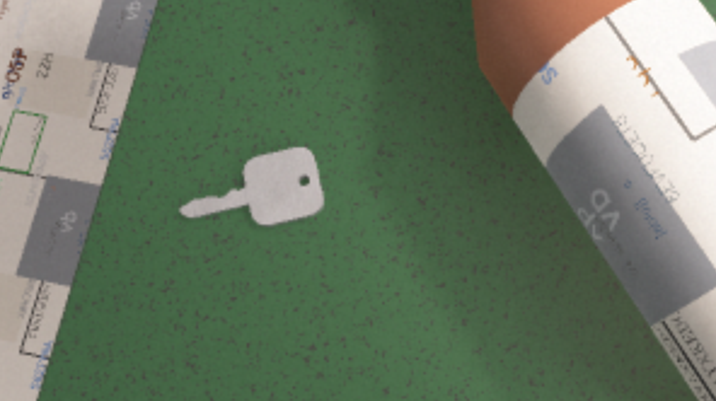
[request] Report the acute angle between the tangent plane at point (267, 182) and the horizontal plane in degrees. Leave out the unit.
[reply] 0
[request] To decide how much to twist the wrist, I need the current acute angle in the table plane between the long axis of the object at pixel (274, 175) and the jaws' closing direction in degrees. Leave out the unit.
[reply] 13
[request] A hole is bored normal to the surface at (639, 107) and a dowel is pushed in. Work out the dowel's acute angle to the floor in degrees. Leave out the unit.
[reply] 71
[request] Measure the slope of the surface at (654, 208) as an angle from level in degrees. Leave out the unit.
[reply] 40
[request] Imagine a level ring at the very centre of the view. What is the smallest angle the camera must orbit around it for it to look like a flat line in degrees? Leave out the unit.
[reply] 72
